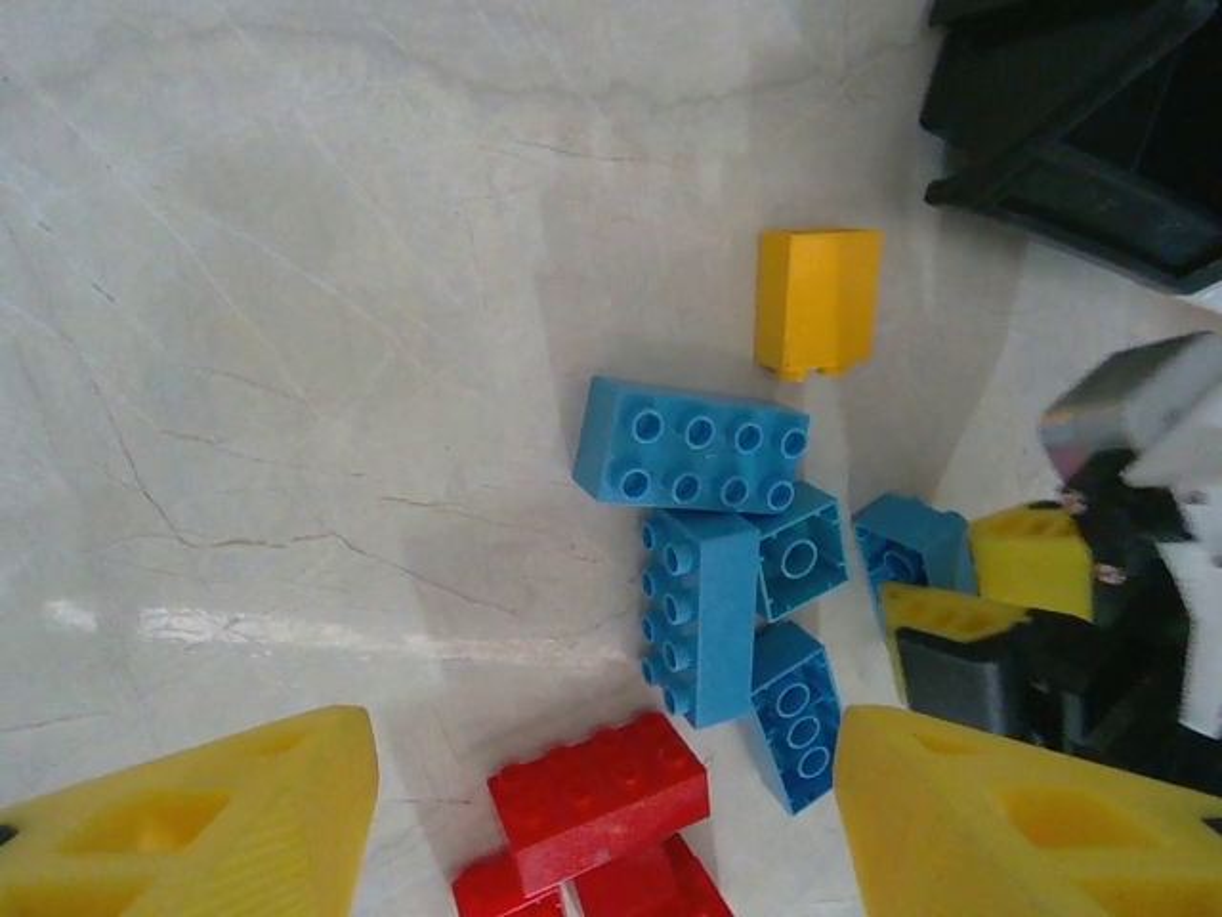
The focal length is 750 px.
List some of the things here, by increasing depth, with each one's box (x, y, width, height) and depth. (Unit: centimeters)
- yellow toy block: [754, 229, 128, 153], 21.3 cm
- red toy block: [489, 711, 221, 185], 22.2 cm
- yellow toy block: [880, 583, 149, 116], 22.4 cm
- black plastic bin: [922, 0, 300, 294], 24.4 cm

